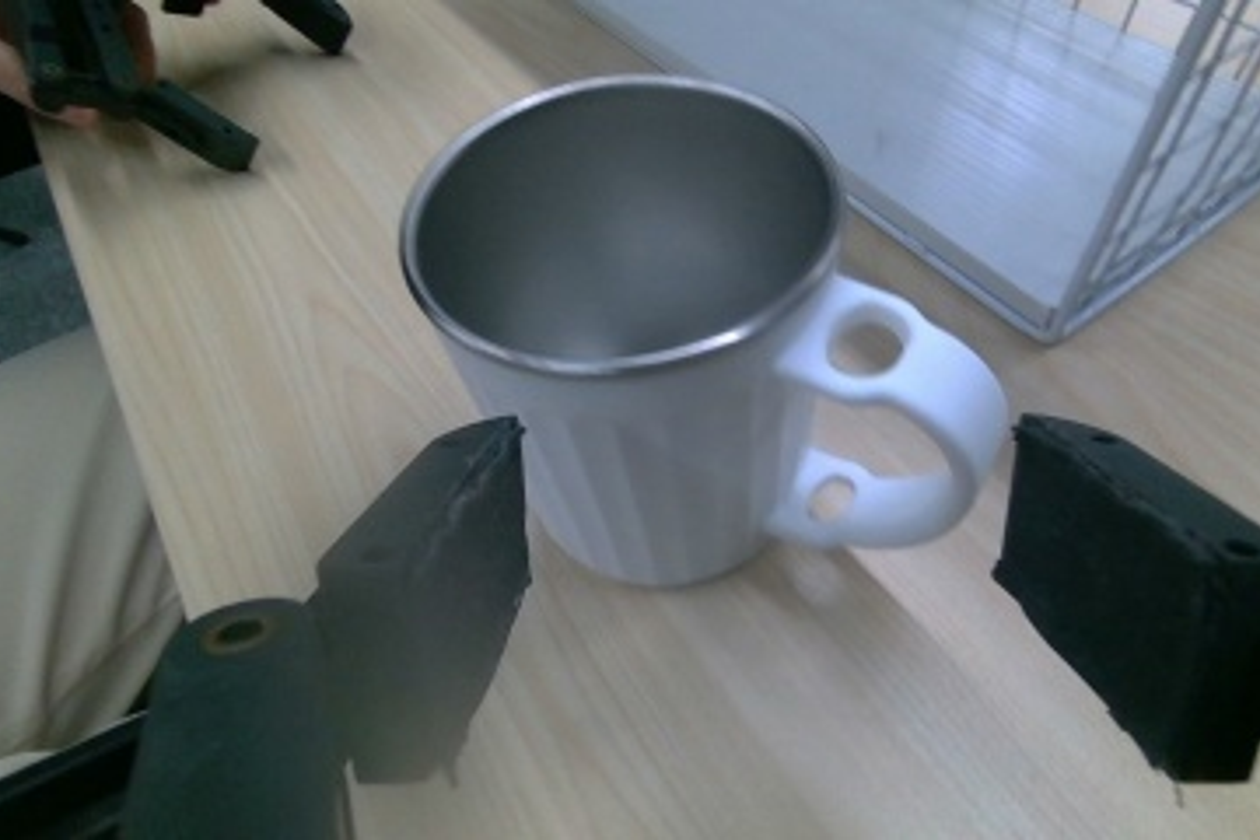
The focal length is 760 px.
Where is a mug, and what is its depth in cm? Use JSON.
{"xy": [635, 295], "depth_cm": 19.6}
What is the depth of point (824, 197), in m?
0.151
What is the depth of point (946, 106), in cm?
29.6
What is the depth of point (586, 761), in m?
0.183
